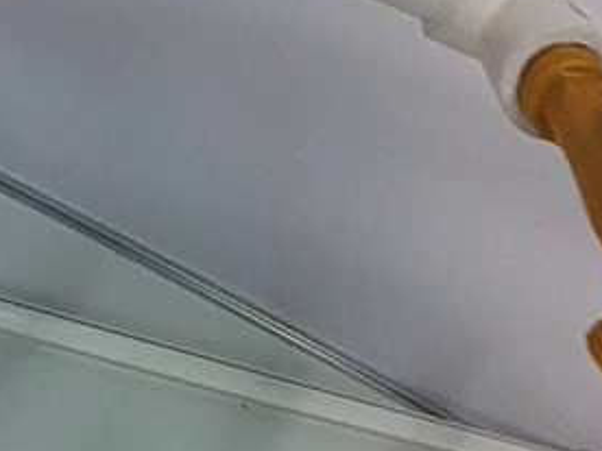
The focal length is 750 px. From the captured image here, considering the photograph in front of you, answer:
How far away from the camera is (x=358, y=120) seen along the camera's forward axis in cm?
62.3

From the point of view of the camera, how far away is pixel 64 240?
2.172 ft

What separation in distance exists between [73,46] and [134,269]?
0.695 ft

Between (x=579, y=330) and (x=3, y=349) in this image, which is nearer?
(x=3, y=349)

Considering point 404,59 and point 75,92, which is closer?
point 404,59

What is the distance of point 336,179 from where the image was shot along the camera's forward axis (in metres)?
0.653

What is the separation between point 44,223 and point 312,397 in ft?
0.964

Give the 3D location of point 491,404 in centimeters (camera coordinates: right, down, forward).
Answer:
(19.3, 17.0, 71.7)

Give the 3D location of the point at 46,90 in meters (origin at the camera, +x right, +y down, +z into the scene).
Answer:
(-0.234, -0.132, 0.673)

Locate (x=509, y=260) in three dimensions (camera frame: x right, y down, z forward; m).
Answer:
(0.184, 0.027, 0.647)

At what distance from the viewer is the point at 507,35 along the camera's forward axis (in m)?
0.214

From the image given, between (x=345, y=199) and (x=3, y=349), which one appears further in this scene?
(x=345, y=199)

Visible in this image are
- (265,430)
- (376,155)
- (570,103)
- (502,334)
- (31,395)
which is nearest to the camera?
(570,103)

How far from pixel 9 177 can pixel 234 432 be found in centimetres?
36.1

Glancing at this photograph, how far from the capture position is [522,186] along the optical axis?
2.014ft

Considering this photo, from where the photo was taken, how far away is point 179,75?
0.639 metres

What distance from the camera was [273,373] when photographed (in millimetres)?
605

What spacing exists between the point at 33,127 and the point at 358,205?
31.9cm

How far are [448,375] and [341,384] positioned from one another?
0.385 feet

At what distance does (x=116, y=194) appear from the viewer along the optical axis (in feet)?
2.321

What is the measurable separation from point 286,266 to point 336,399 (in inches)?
5.63

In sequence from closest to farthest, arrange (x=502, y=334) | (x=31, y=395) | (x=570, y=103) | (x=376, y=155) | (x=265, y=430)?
(x=570, y=103), (x=31, y=395), (x=265, y=430), (x=376, y=155), (x=502, y=334)

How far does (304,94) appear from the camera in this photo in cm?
62.5
